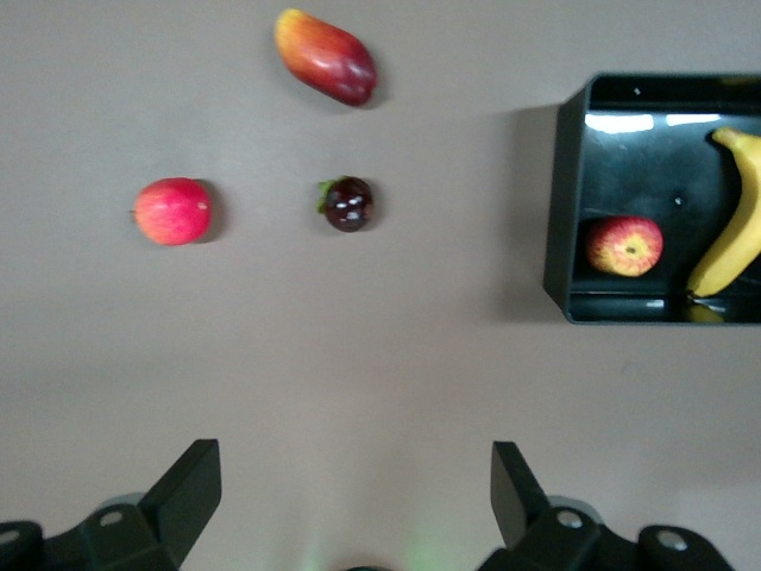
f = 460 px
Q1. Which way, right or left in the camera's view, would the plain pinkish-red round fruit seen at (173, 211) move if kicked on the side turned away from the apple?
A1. right

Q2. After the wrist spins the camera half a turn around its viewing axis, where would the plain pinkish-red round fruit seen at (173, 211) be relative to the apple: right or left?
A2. right

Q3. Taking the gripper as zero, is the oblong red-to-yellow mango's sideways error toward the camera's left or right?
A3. left

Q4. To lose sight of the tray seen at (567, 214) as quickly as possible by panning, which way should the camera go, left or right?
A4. left

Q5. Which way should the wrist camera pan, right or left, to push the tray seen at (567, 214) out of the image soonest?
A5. left

